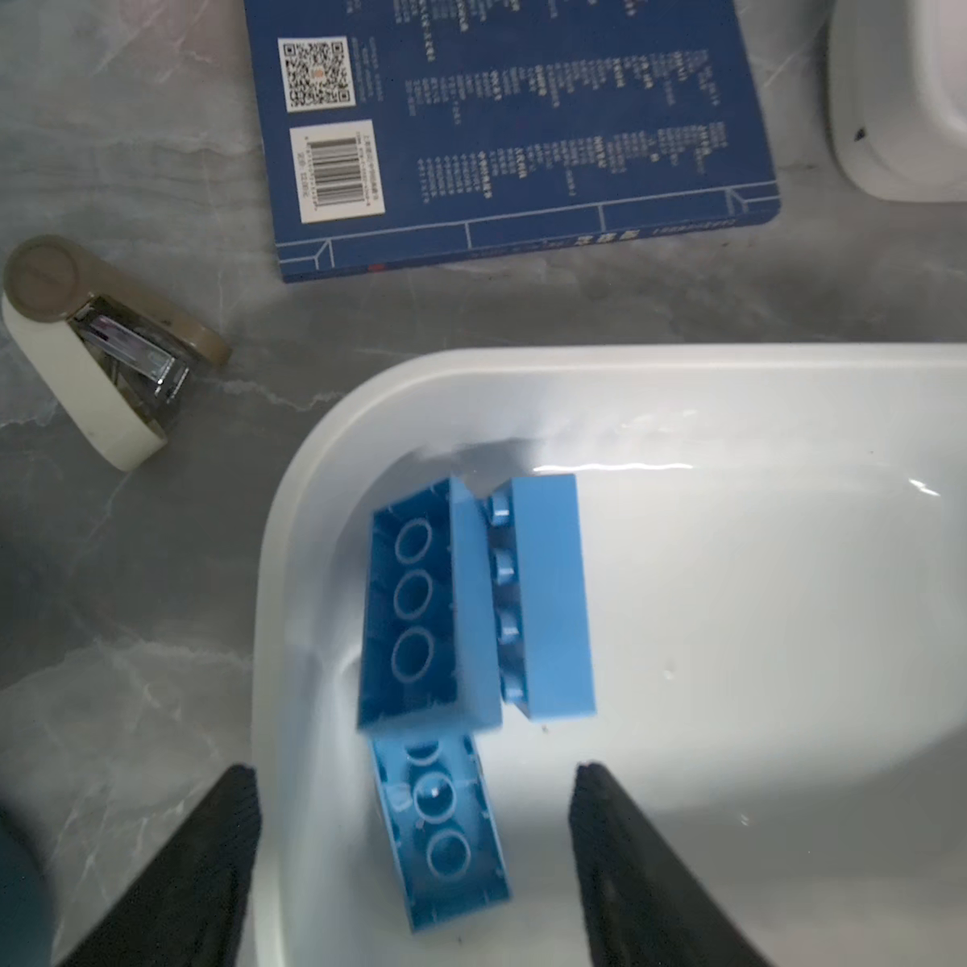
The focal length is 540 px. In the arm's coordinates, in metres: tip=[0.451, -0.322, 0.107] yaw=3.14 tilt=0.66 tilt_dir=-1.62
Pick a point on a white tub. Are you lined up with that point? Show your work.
White tub: at (905, 545)
Where the gripper would land, going straight down: (413, 743)
Gap right in the picture: about 0.174 m
Gap up in the picture: about 0.049 m
Picture right, in the arm's axes = (cos(yaw), sin(yaw)) = (cos(3.14), sin(3.14)) = (-1.000, 0.002)
Picture up, in the arm's axes = (-sin(yaw), cos(yaw)) = (-0.002, -1.000)
Move = gap right * picture right + gap up * picture up = 0.174 * (-1.000, 0.002) + 0.049 * (-0.002, -1.000) = (-0.174, -0.049) m
Target = tip + move = (0.451, -0.322) + (-0.174, -0.049) = (0.277, -0.371) m
Length of the move = sqrt((-0.174)^2 + (-0.049)^2) = 0.181 m
Lined up (within 0.02 m)? 0.181 >= 0.02, so no
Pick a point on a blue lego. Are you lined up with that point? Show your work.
Blue lego: at (437, 814)
Where the gripper would land, going straight down: (413, 743)
Gap right in the picture: about 0.008 m
Gap up in the picture: about -0.023 m
Picture right, in the arm's axes = (cos(yaw), sin(yaw)) = (cos(3.14), sin(3.14)) = (-1.000, 0.002)
Picture up, in the arm's axes = (-sin(yaw), cos(yaw)) = (-0.002, -1.000)
Move = gap right * picture right + gap up * picture up = 0.008 * (-1.000, 0.002) + (-0.023) * (-0.002, -1.000) = (-0.008, 0.023) m
Target = tip + move = (0.451, -0.322) + (-0.008, 0.023) = (0.443, -0.299) m
Length of the move = sqrt((-0.008)^2 + 0.023^2) = 0.024 m
Lined up (within 0.02 m)? 0.024 >= 0.02, so no
